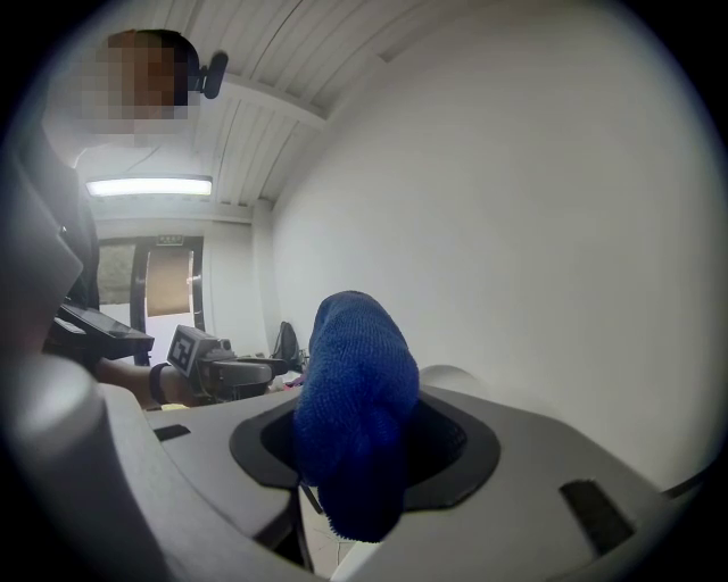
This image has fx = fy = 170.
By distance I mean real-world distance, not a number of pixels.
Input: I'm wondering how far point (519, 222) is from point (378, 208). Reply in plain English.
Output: The Euclidean distance from point (378, 208) to point (519, 222) measures 516 mm.
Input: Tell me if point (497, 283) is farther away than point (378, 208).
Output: no
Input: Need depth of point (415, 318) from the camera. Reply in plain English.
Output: The estimated depth of point (415, 318) from the camera is 545 mm.
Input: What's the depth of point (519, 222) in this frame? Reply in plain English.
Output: Point (519, 222) appears at a camera distance of 323 mm.
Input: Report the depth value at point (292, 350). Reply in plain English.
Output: The image puts point (292, 350) at a depth of 1388 mm.
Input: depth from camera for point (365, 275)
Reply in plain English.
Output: Looking through the camera, point (365, 275) is about 733 mm away.
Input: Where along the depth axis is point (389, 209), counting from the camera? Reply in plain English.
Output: Point (389, 209) appears at a camera distance of 636 mm.
